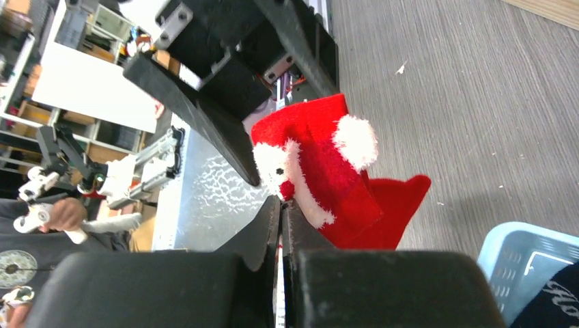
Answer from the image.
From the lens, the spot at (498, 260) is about 20.8 cm away.
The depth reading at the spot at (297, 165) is 14.1 cm.
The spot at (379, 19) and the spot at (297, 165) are 41.1 cm apart.
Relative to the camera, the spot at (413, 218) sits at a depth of 33.4 cm.
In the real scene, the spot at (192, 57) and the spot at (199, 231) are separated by 48.3 cm, point to point.
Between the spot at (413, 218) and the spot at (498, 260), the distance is 12.7 cm.
